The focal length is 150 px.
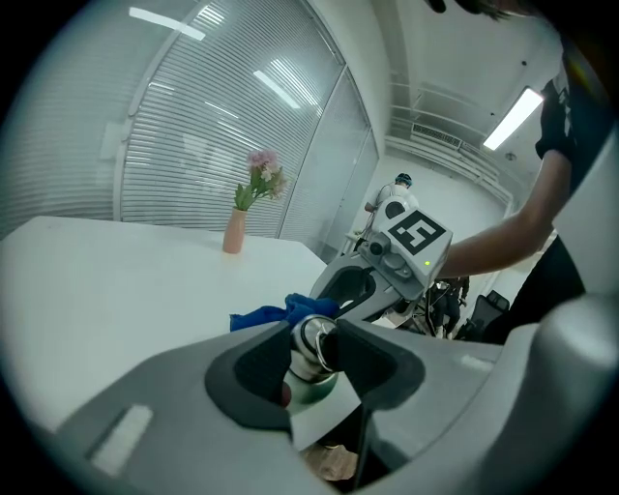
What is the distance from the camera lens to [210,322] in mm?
188

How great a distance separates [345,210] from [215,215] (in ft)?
6.088

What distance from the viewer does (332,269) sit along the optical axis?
7.64 inches

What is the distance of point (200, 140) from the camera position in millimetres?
470

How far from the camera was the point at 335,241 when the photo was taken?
2409 millimetres

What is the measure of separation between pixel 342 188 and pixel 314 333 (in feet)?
6.238

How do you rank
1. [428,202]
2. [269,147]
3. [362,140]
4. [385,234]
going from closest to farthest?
[385,234] → [269,147] → [362,140] → [428,202]

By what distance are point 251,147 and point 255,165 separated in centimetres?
56.6

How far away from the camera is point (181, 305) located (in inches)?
7.26

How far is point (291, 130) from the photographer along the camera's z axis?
2.666ft

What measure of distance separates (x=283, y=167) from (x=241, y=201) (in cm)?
73.1

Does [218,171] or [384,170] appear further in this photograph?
[384,170]

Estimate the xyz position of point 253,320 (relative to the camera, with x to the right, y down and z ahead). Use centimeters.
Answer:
(-6.0, 7.5, 13.7)

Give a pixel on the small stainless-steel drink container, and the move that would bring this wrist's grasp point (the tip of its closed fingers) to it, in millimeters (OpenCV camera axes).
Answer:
(312, 341), offset (-6, 24, -1)

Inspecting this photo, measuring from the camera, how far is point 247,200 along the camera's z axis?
366mm

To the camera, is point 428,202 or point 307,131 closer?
point 307,131

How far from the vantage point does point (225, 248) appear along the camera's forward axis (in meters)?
0.381

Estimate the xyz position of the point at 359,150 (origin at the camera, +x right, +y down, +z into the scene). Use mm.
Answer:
(632, -1291, 1637)
